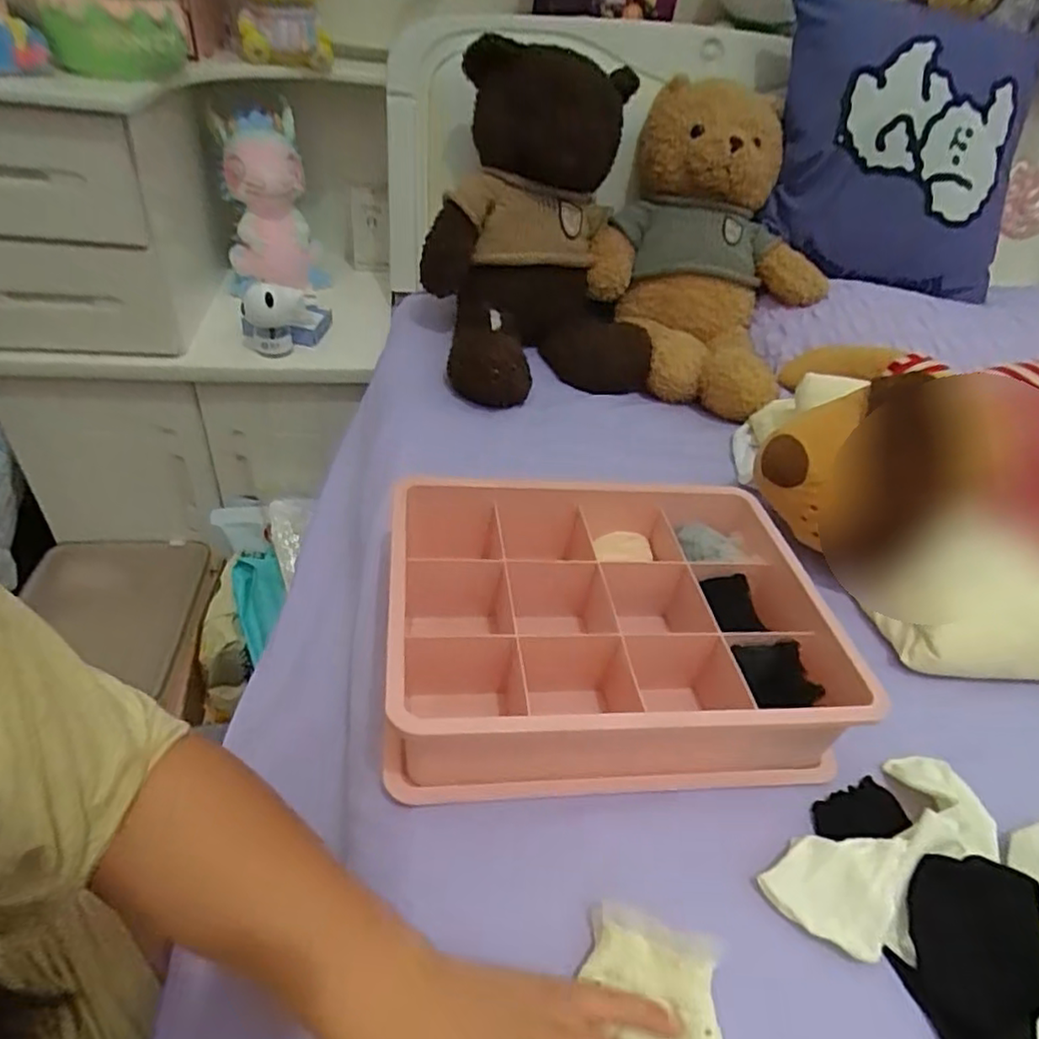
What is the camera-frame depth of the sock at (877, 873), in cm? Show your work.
Edge pixels: (810, 935), (968, 785)
Real size across the line of sight ≈ 12.6 cm
Size in pixels = √((968 - 810)² + (935 - 785)²) = 218 px
Focal length ≈ 650 px
Depth = focal length · real size / size in pixels = 650 · 12.6 / 218 = 37.6 cm
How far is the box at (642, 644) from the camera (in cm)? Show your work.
Edge pixels: (383, 691), (886, 695)
Real size across the line of sight ≈ 35.3 cm
Size in pixels = √((886 - 383)² + (695 - 691)²) = 503 px
Depth = focal length · real size / size in pixels = 650 · 35.3 / 503 = 45.6 cm
